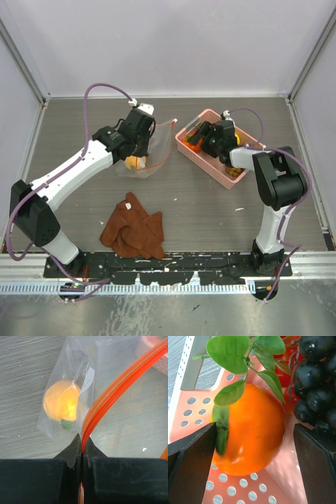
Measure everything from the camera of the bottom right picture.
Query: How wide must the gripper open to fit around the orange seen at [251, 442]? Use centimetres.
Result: 4.8
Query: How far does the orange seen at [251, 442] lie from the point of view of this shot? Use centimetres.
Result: 12.3
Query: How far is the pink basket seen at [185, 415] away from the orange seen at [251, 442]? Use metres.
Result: 0.074
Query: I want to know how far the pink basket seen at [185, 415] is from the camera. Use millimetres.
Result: 154
